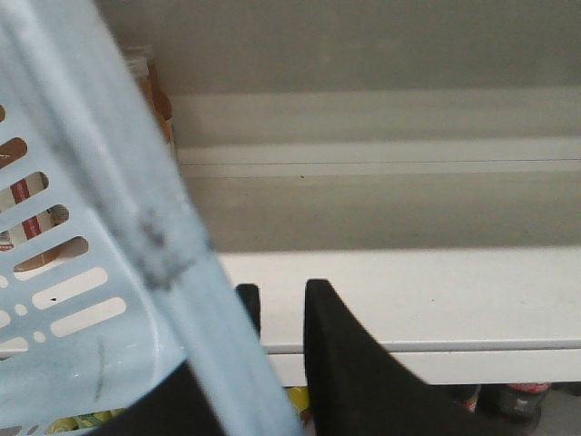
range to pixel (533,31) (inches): 22
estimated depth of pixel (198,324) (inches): 3
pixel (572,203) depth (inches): 22
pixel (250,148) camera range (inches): 26
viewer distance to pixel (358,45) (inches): 23
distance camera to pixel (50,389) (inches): 10
